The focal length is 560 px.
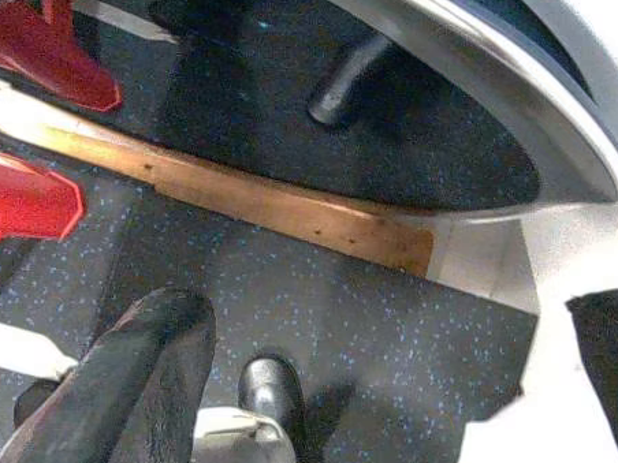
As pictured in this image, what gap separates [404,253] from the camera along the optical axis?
26.44 inches

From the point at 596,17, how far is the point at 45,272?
605mm

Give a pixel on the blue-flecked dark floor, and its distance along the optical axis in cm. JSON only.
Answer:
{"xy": [375, 310], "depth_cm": 61.4}

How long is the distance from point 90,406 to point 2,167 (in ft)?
1.74

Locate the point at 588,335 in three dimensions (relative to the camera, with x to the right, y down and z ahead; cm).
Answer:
(4.9, 1.8, 9.6)

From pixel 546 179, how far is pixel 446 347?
0.40 meters

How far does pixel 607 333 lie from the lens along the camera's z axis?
89mm

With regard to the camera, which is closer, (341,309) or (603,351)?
(603,351)

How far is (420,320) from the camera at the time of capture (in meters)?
0.61

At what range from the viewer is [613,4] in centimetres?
14.6

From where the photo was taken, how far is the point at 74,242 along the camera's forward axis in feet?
2.04

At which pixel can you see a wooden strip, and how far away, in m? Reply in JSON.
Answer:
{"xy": [279, 205], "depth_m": 0.673}

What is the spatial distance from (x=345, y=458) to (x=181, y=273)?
274mm

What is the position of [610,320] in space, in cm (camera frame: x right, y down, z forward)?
(4.9, 1.4, 8.8)

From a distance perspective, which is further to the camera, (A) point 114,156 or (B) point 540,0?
(A) point 114,156

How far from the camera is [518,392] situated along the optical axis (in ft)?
2.01

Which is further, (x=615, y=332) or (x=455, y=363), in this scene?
(x=455, y=363)

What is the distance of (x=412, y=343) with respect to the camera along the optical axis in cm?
61.2

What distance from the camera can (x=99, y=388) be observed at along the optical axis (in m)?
0.06
